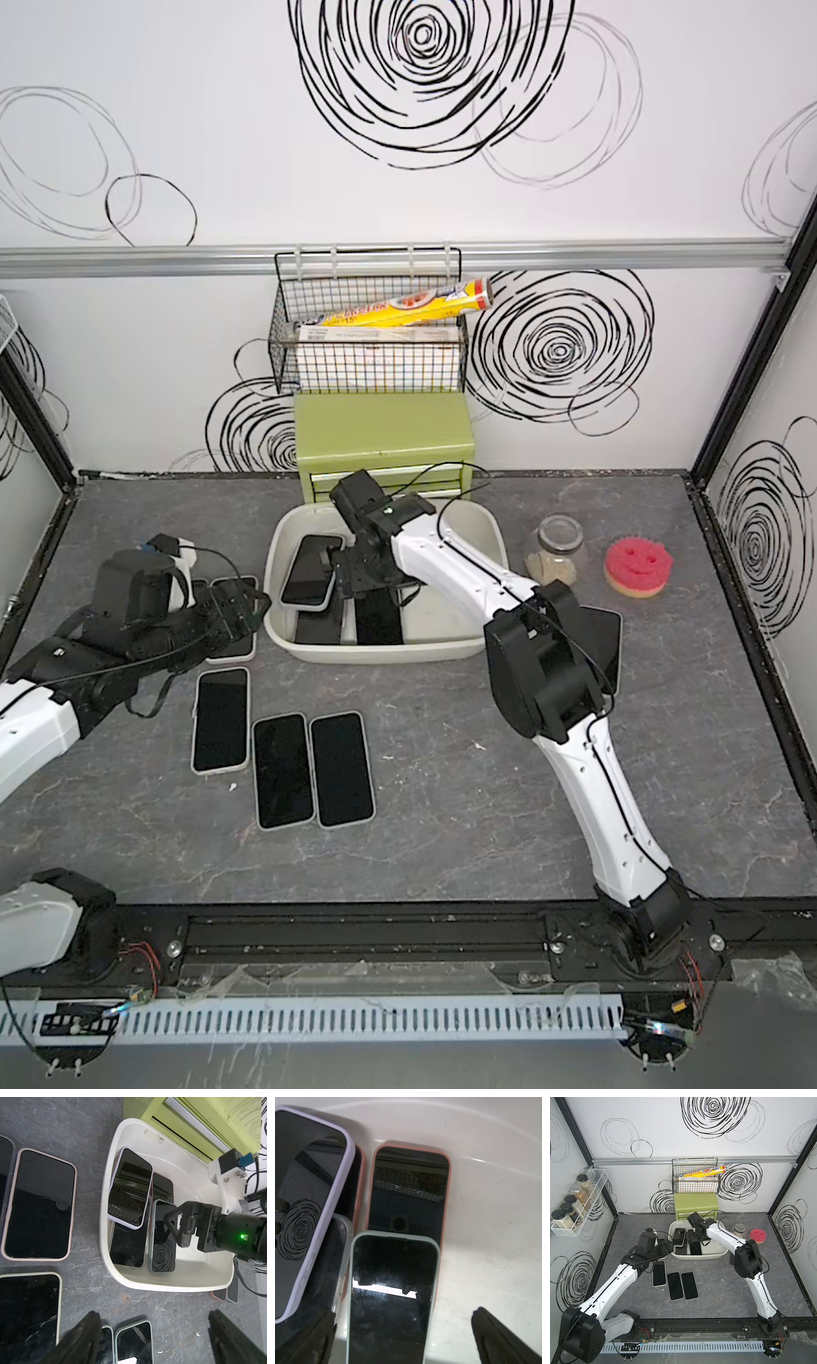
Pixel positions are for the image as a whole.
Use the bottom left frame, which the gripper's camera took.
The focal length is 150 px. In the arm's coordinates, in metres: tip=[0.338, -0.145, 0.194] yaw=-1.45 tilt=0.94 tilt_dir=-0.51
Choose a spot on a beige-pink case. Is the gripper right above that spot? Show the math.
Beige-pink case: pixel (38, 1203)
Where the gripper would land: (80, 1290)
Error right in the picture ≈ -0.070 m
Error up in the picture ≈ 0.116 m
Picture right, in the arm's axes = (cos(yaw), sin(yaw)) = (cos(-1.45), sin(-1.45)) = (0.121, -0.993)
Picture up, in the arm's axes = (-sin(yaw), cos(yaw)) = (0.993, 0.121)
Move = error right · picture right + error up · picture up = -0.070 · (0.121, -0.993) + 0.116 · (0.993, 0.121) = (0.107, 0.084) m
Goal = tip + move = (0.338, -0.145) + (0.107, 0.084) = (0.445, -0.061) m
Length of the move = √(0.107² + 0.084²) = 0.136 m
Lined up (within 0.02 m)? 0.136 ≥ 0.02, so no
